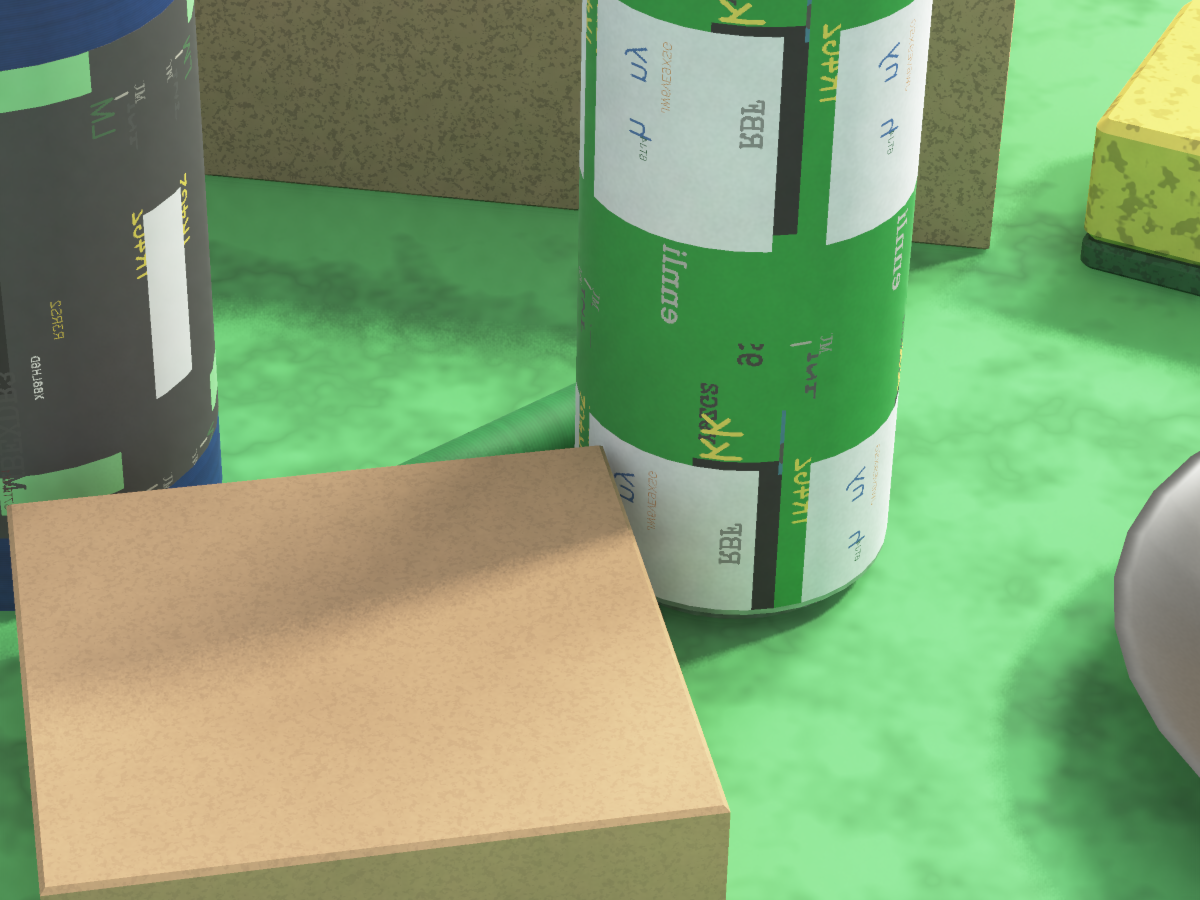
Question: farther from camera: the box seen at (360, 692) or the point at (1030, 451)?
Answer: the point at (1030, 451)

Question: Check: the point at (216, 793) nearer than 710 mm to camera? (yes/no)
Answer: yes

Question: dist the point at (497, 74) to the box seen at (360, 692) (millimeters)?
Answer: approximately 189 mm

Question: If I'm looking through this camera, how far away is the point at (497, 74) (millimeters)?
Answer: approximately 622 mm

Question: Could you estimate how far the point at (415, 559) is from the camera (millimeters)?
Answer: approximately 493 mm

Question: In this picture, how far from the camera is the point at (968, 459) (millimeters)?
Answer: approximately 570 mm

